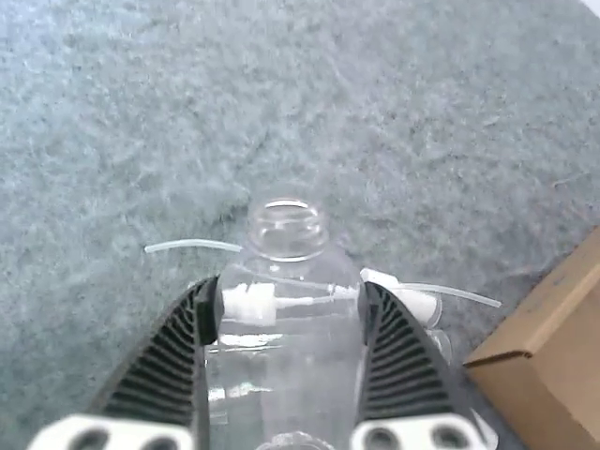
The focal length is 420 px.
distance camera to the spot at pixel (x=505, y=74):
12 in
distance camera to the spot at pixel (x=114, y=292):
8 in
distance camera to the spot at pixel (x=110, y=303):
8 in
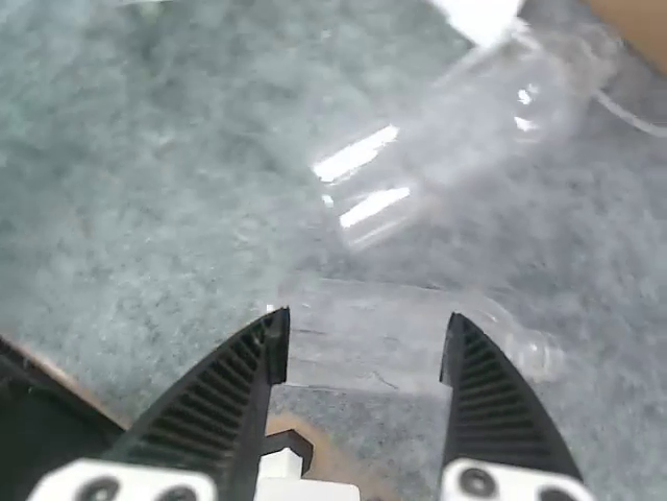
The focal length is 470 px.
distance camera to the spot at pixel (x=74, y=362):
8 in
distance camera to the spot at pixel (x=349, y=352):
8 in
distance camera to the spot at pixel (x=324, y=382):
8 in
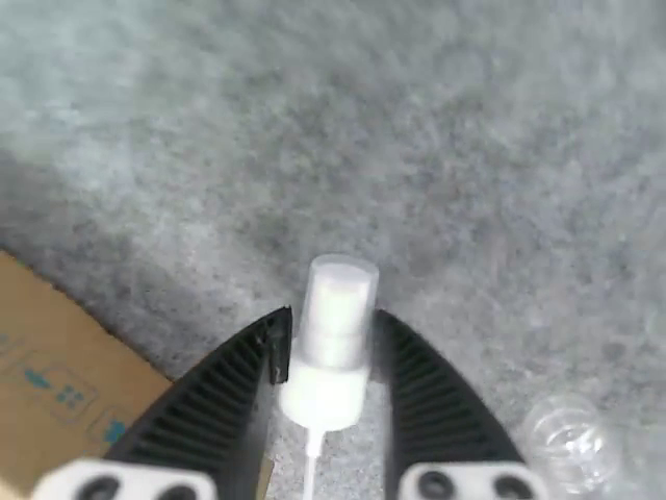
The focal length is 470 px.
distance camera to the spot at pixel (x=145, y=206):
5 in
distance camera to the loose bottle at (x=566, y=443):
6 in
distance camera to the spot at pixel (x=220, y=277):
5 in
